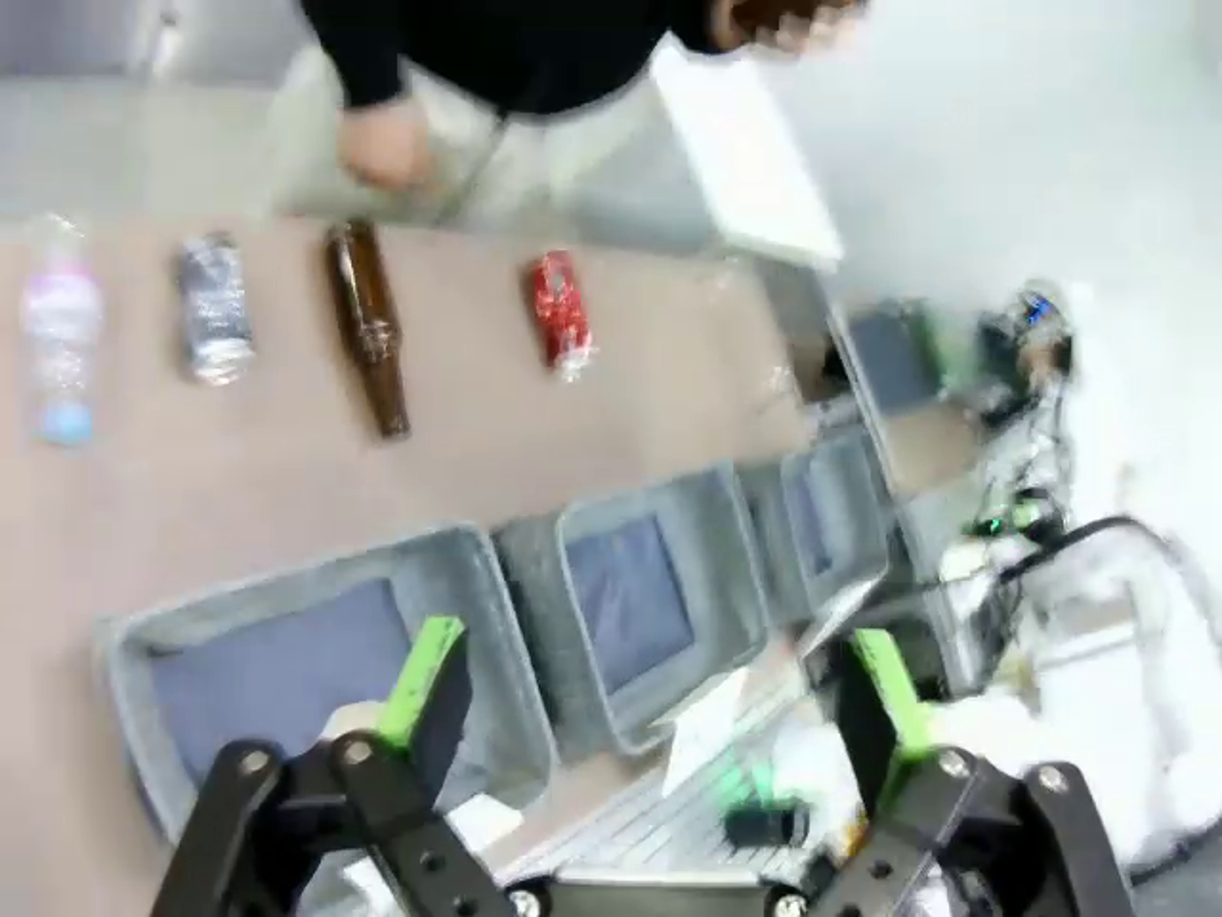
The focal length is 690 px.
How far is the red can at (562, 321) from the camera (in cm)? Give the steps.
Physical size ≈ 14.3 cm
Opposite edges: (545, 254), (576, 376)
Size in pixels = √((576 − 545)² + (376 − 254)²) = 126 px
Depth = focal length × physical size / size in pixels = 690 × 14.3 / 126 = 78.3 cm
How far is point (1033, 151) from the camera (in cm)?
259.8
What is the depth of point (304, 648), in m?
0.479
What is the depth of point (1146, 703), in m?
1.385
